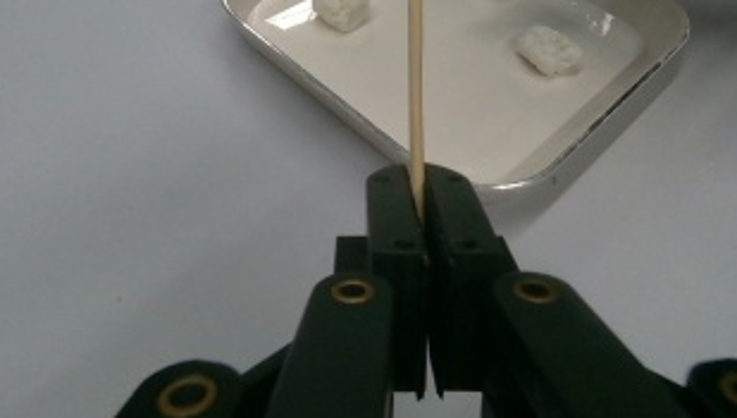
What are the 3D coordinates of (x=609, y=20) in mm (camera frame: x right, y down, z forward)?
(108, -85, 229)

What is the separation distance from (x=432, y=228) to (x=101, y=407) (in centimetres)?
10.0

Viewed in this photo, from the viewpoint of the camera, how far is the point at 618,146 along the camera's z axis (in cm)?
19.1

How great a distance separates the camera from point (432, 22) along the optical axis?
0.219 metres

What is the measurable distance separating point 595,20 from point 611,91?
0.046 m

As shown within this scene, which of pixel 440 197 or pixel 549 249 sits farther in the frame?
pixel 549 249

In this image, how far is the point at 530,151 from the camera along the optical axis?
0.604 ft

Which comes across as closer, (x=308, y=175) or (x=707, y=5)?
(x=308, y=175)

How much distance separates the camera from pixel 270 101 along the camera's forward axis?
191 mm

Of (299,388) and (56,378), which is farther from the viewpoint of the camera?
(56,378)

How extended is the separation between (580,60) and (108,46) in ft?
0.625

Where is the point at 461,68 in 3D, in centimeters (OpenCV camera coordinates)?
(3.7, -5.7, 20.5)

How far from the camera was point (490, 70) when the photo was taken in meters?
0.206

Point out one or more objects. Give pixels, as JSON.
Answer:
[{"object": "thin wooden skewer", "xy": [416, 37]}]

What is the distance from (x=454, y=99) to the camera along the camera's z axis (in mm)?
196

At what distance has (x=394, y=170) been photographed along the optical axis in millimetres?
102

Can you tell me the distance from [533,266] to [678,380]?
0.047 meters

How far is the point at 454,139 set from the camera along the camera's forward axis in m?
0.185
